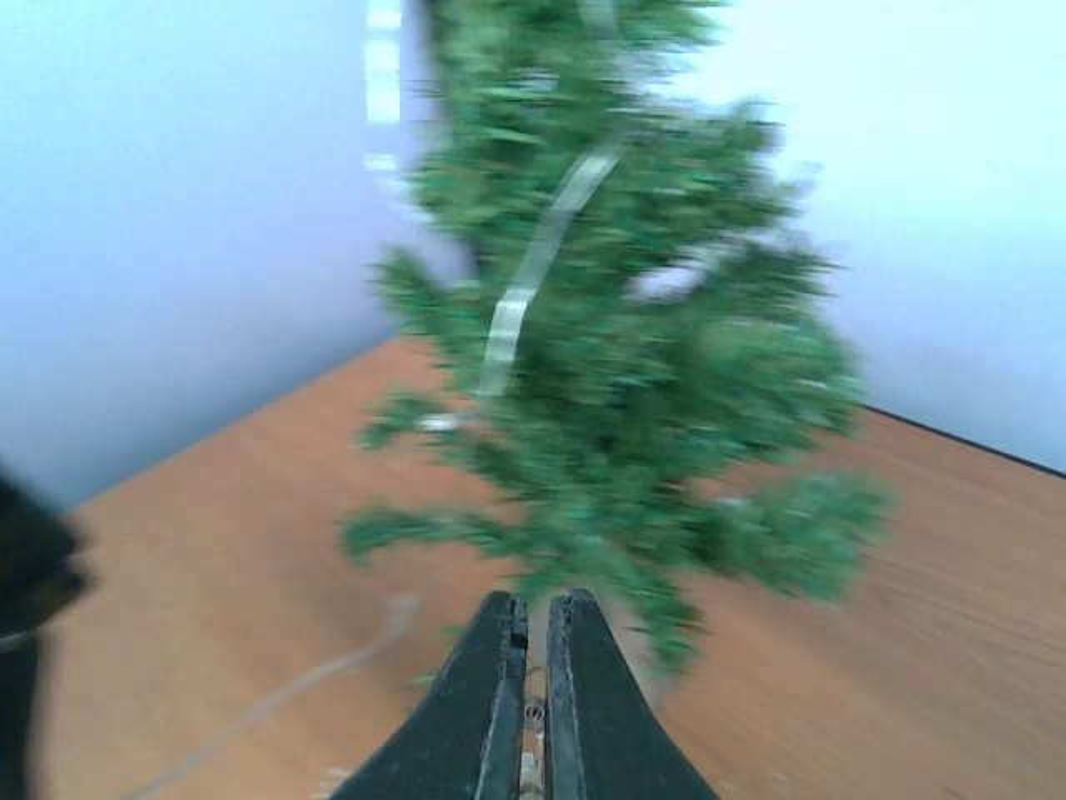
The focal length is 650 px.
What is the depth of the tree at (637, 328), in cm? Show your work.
Actual size ≈ 19.3 cm
Edges: (385, 296), (854, 357)
Size in the image = √((854 − 385)² + (357 − 296)²) = 473 px
Distance = focal length × actual size / size in the image = 650 × 19.3 / 473 = 26.5 cm
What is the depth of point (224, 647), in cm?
48.4
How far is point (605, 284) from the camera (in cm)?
22.9
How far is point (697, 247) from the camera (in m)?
0.229
